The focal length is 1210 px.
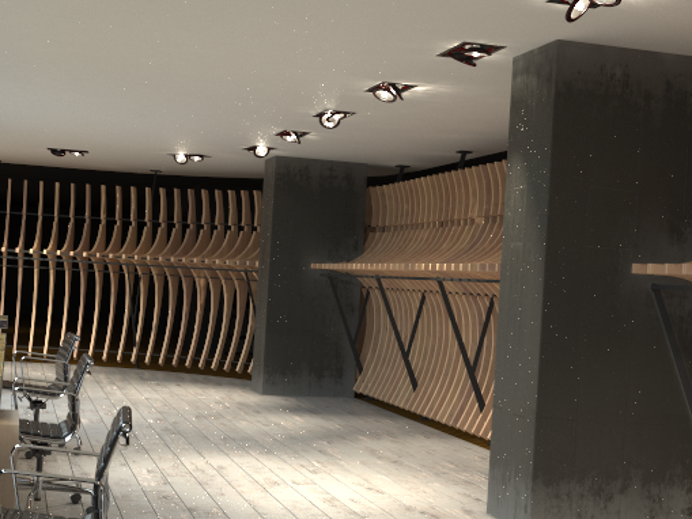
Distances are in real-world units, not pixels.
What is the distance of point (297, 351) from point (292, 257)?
3.59 ft

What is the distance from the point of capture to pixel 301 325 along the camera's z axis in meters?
14.1

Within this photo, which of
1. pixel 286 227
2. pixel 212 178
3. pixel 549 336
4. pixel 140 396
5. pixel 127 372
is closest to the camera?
pixel 549 336

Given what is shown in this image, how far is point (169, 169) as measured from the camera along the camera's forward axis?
54.8 ft

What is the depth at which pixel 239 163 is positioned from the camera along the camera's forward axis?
15.3 meters

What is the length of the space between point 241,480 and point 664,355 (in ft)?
9.48

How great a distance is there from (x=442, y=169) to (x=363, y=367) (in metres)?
3.08

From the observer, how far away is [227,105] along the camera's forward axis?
10.1 metres

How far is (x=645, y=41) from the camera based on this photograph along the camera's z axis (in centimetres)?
665

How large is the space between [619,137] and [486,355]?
14.3 ft

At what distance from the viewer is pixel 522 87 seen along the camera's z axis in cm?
716

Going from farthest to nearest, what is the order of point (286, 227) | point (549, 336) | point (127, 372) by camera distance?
point (127, 372), point (286, 227), point (549, 336)

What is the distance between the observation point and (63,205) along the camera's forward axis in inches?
1222

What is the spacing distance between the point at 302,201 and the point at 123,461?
6053mm

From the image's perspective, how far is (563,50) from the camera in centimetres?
674

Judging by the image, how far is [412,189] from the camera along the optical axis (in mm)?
13231

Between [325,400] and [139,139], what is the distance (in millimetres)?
3586

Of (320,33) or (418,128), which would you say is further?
(418,128)

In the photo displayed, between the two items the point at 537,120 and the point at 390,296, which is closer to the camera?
the point at 537,120

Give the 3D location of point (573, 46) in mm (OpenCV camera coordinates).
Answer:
(1275, -1193, 6758)

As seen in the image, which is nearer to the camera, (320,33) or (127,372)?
(320,33)

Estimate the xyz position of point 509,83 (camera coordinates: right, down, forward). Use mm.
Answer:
(1118, -1205, 8252)

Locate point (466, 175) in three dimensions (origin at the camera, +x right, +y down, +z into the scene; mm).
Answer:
(1170, -807, 11641)
